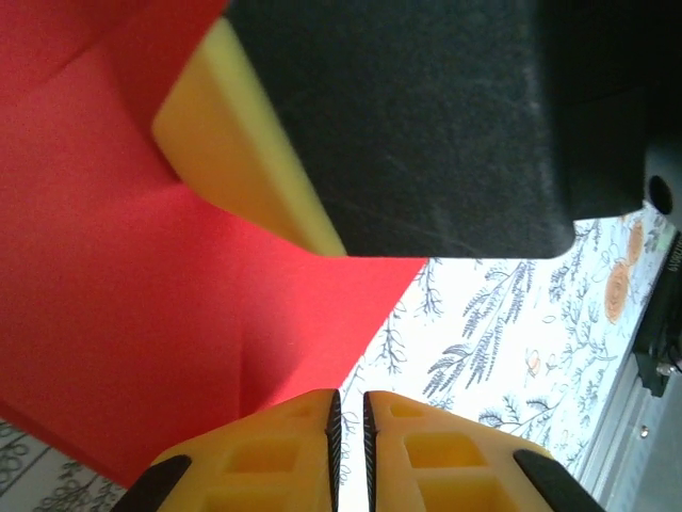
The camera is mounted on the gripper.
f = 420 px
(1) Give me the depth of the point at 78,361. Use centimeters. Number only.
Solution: 7.6
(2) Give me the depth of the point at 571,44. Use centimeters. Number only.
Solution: 4.9
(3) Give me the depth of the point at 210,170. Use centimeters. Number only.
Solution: 6.9
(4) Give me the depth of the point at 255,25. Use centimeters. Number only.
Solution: 4.5
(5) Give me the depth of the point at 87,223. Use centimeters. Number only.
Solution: 7.5
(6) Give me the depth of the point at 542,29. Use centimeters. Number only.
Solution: 4.3
